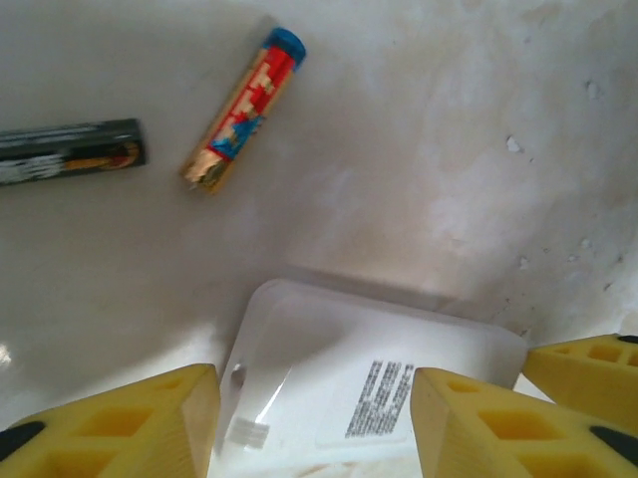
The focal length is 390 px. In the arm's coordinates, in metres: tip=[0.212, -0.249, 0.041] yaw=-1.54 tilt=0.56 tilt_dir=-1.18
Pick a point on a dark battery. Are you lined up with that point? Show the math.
Dark battery: pixel (70, 154)
Spot straight below the gripper: (289, 357)
Offset right in the image ≈ -0.044 m
Offset up in the image ≈ 0.053 m
Image right, in the arm's axes = (cos(yaw), sin(yaw)) = (cos(-1.54), sin(-1.54)) = (0.031, -1.000)
Image up, in the arm's axes = (-sin(yaw), cos(yaw)) = (1.000, 0.031)
Move = offset right · image right + offset up · image up = -0.044 · (0.031, -1.000) + 0.053 · (1.000, 0.031) = (0.052, 0.046) m
New position = tip + move = (0.212, -0.249) + (0.052, 0.046) = (0.264, -0.203) m
Length of the move = √(0.052² + 0.046²) = 0.069 m
Lined up (within 0.02 m)? 0.069 ≥ 0.02, so no
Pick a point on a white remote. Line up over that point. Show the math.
White remote: pixel (369, 368)
Spot straight below the gripper: (289, 357)
Offset right in the image ≈ 0.025 m
Offset up in the image ≈ -0.010 m
Image right, in the arm's axes = (cos(yaw), sin(yaw)) = (cos(-1.54), sin(-1.54)) = (0.031, -1.000)
Image up, in the arm's axes = (-sin(yaw), cos(yaw)) = (1.000, 0.031)
Move = offset right · image right + offset up · image up = 0.025 · (0.031, -1.000) + (-0.010) · (1.000, 0.031) = (-0.009, -0.025) m
New position = tip + move = (0.212, -0.249) + (-0.009, -0.025) = (0.203, -0.274) m
Length of the move = √((-0.009)² + (-0.025)²) = 0.027 m
Lined up before the move (within 0.02 m)? 0.027 ≥ 0.02, so no
